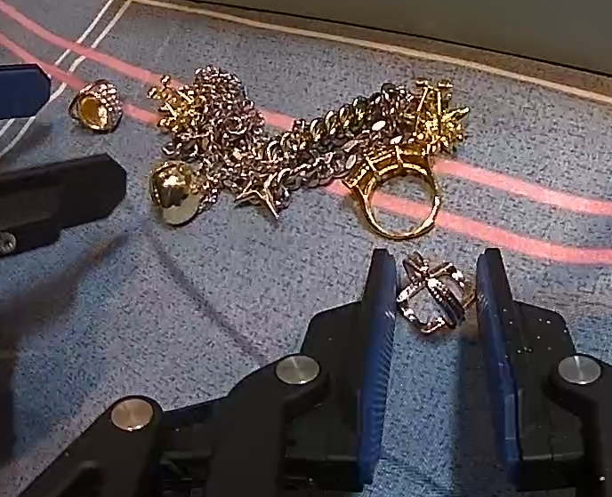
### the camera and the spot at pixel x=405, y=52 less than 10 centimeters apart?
no

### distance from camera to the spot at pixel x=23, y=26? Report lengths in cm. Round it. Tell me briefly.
Relative to the camera, the spot at pixel x=23, y=26 sits at a depth of 23 centimeters.

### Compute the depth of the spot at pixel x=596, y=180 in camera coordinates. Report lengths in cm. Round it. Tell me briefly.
The spot at pixel x=596, y=180 has a depth from the camera of 12 centimeters.

